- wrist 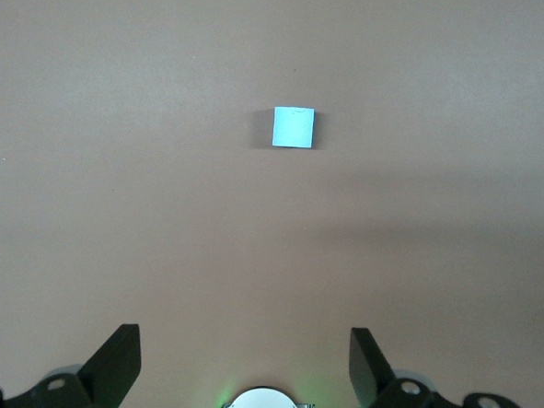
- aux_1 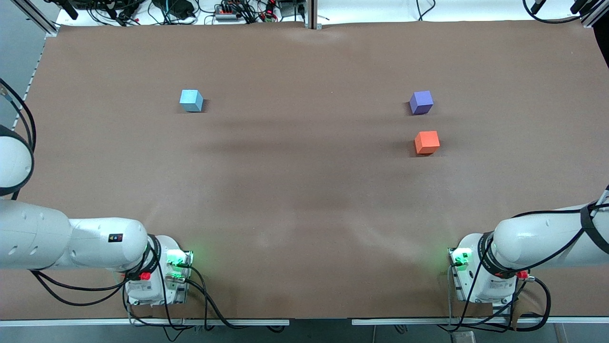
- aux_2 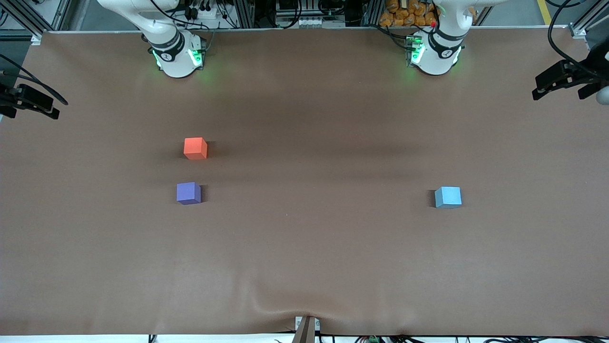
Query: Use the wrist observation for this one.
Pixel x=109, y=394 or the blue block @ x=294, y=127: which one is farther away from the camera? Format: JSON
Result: {"result": "blue block @ x=294, y=127"}
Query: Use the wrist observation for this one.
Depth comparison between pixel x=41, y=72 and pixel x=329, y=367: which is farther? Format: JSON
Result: {"result": "pixel x=329, y=367"}
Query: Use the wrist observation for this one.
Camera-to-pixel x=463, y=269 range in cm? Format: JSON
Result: {"result_cm": 66.6}
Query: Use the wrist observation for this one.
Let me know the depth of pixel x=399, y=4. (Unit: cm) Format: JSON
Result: {"result_cm": 58.3}
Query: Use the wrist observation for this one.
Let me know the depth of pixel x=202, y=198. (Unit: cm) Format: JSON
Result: {"result_cm": 64.4}
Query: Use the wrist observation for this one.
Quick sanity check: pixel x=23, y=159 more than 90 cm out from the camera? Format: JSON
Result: {"result": false}
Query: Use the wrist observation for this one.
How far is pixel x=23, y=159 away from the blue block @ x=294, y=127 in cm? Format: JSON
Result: {"result_cm": 48.7}
